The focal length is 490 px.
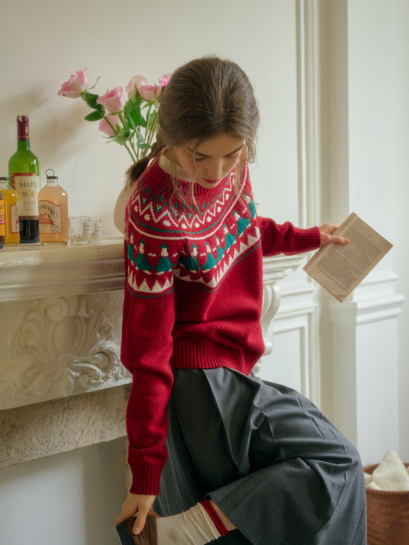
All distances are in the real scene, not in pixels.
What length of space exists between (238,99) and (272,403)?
62 centimetres

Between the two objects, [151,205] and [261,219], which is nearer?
[151,205]

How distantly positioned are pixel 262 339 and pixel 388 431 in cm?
143

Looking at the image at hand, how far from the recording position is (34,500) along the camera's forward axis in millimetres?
1396

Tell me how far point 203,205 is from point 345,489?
0.65 m

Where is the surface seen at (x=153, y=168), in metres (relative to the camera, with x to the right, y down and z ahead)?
(-0.11, -0.22, 1.02)

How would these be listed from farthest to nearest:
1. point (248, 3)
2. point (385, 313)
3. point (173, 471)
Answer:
1. point (385, 313)
2. point (248, 3)
3. point (173, 471)

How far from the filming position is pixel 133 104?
4.31ft

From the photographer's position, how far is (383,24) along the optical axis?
6.97 feet

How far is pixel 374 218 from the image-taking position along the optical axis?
2139 millimetres

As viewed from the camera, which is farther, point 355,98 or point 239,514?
point 355,98

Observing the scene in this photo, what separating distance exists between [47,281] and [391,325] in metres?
1.71

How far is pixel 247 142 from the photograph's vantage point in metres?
0.95

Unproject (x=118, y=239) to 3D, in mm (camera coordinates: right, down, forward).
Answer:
(-245, -96, 1397)

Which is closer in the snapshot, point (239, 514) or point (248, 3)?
point (239, 514)

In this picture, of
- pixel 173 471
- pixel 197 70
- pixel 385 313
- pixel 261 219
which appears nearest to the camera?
pixel 197 70

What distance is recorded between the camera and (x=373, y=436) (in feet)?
7.22

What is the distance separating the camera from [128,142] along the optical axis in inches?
61.0

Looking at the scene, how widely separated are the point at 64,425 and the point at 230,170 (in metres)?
0.84

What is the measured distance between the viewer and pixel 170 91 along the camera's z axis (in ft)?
3.03

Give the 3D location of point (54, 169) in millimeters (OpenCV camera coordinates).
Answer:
(-423, -290, 1379)

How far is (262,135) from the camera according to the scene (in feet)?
6.34

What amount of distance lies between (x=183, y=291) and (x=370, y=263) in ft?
1.81
